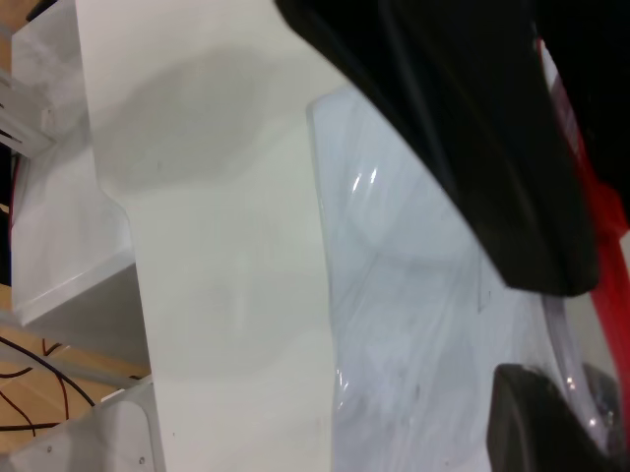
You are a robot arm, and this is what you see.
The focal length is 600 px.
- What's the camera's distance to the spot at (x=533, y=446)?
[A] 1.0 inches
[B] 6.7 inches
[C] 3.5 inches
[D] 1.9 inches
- [C] 3.5 inches
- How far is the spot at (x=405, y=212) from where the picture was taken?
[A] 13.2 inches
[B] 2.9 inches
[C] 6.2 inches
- [A] 13.2 inches
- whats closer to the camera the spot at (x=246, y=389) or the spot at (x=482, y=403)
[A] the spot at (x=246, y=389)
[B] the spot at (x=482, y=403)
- [B] the spot at (x=482, y=403)
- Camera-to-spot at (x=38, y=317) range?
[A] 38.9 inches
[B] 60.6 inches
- [A] 38.9 inches
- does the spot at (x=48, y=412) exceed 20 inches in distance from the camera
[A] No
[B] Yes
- [B] Yes
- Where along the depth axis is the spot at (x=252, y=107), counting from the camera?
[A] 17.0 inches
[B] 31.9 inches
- [A] 17.0 inches
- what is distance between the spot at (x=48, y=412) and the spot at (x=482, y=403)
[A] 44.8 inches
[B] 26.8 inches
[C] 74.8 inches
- [A] 44.8 inches
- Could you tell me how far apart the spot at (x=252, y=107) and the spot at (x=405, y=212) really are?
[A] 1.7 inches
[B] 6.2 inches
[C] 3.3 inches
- [B] 6.2 inches
